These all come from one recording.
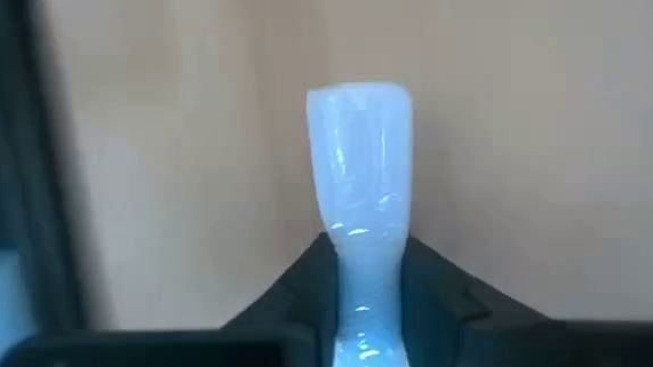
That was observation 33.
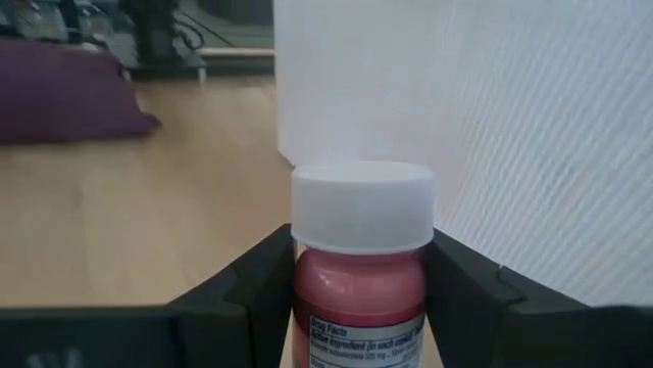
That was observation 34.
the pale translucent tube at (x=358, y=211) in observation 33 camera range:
90 millimeters
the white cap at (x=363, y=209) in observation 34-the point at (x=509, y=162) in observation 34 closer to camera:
The white cap at (x=363, y=209) in observation 34
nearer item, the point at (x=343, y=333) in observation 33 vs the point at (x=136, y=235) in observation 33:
The point at (x=343, y=333) in observation 33
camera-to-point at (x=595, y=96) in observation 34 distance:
122 millimeters
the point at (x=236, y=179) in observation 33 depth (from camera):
117 millimeters
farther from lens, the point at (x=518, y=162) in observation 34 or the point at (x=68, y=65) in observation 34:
The point at (x=68, y=65) in observation 34
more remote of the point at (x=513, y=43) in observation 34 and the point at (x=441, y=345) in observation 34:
The point at (x=513, y=43) in observation 34
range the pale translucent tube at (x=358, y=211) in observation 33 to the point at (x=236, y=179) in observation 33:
46 millimeters
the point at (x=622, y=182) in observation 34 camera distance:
124 millimeters
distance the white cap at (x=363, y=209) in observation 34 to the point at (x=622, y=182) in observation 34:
115 millimeters
